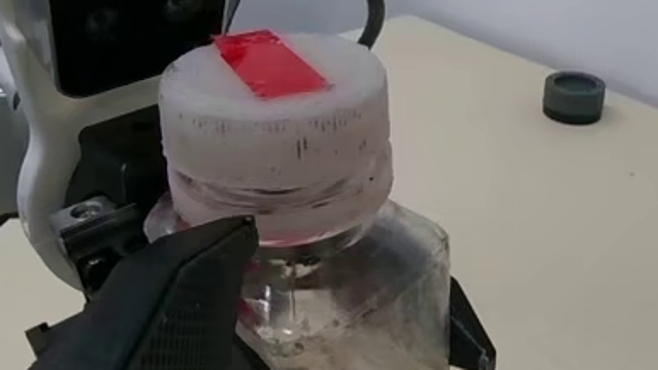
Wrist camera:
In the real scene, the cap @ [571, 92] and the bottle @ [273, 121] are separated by 62.9 centimeters, point to point.
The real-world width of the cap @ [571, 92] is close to 6.2 centimeters.
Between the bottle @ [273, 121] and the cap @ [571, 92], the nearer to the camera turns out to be the bottle.
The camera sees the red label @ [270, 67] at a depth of 12.0 centimeters.
